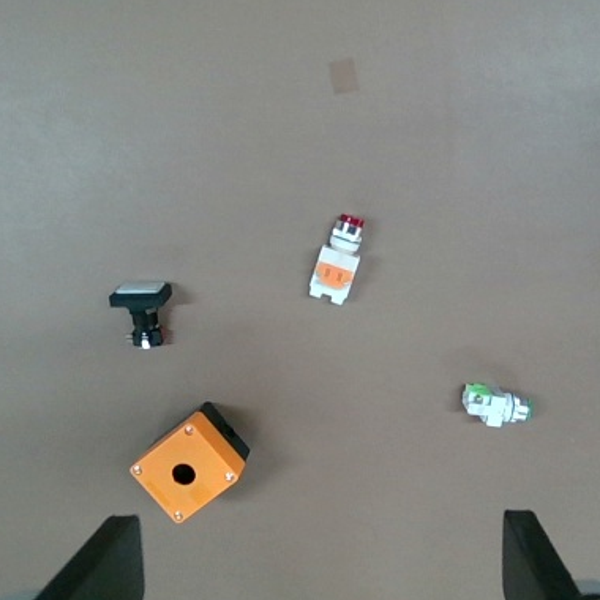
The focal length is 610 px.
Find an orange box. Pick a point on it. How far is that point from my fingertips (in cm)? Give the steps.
Where the fingertips would meet: pixel (326, 527), depth ~ 16.4 cm
Orange box: pixel (196, 461), depth ~ 56.5 cm
Ahead = object depth - fingertip depth = 56.5 - 16.4 = 40.1 cm
Right of the fingertips ~ -14.5 cm
Down from the fingertips ~ 9.2 cm
Total distance = sqrt(ahead**2 + right**2 + down**2) = sqrt(40.1**2 + (-14.5)**2 + 9.2**2) = 43.6 cm
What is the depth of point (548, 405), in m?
0.618
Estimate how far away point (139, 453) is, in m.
0.631
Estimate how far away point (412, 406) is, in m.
0.620
